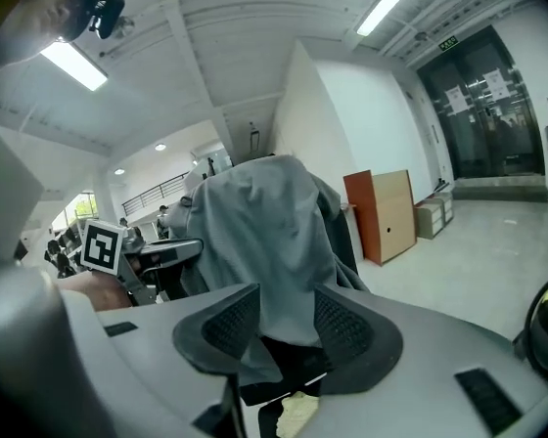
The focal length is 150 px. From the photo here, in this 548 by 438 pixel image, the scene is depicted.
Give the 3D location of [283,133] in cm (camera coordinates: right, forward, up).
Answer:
(18.2, 293.6, 187.3)

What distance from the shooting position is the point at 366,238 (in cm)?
148.7

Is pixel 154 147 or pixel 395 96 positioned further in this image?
pixel 154 147

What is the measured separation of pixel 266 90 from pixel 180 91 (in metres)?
1.41

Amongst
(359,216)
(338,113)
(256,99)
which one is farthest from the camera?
(256,99)

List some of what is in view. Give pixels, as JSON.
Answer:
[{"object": "garment", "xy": [269, 245]}]

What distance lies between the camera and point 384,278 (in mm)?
1147

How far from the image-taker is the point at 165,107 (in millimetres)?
1637

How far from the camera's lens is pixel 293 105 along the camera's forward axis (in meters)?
2.02

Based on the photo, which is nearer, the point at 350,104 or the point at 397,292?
the point at 397,292

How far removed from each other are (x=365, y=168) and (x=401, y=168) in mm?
635

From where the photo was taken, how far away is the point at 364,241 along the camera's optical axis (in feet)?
5.07

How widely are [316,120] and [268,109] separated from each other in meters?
1.73

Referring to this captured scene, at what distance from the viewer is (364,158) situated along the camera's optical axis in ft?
4.34

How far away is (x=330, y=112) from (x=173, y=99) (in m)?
2.19

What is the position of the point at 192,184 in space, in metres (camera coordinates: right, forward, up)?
(-2.658, 4.434, 1.097)

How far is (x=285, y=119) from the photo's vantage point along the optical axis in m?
2.55

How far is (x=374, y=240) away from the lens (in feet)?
4.49
